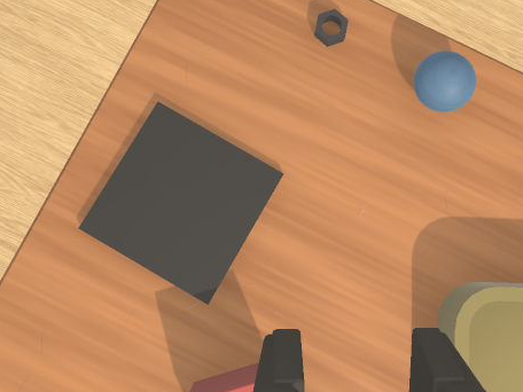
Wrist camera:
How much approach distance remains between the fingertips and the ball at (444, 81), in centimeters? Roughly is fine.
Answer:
approx. 15 centimeters
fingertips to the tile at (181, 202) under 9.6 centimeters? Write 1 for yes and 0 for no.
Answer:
0
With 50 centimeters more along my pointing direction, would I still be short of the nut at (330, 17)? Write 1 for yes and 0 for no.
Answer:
0
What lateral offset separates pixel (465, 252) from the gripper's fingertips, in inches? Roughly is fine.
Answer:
right: 3 inches
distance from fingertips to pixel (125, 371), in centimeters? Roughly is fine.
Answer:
approx. 18 centimeters
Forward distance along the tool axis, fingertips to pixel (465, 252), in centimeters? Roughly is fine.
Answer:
approx. 15 centimeters
